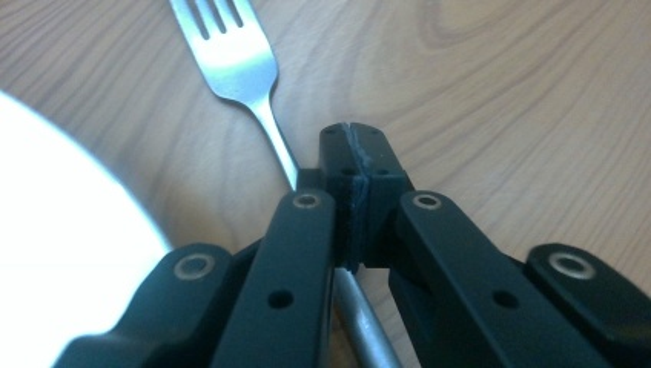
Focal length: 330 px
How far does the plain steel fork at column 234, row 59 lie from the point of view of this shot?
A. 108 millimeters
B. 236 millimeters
A.
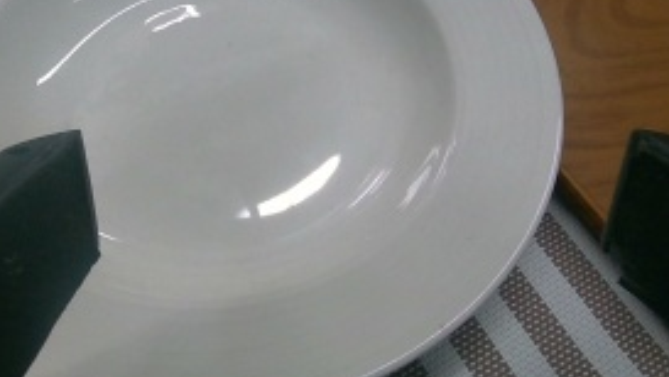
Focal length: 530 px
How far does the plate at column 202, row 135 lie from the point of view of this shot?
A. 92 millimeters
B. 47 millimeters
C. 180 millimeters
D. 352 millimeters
C.
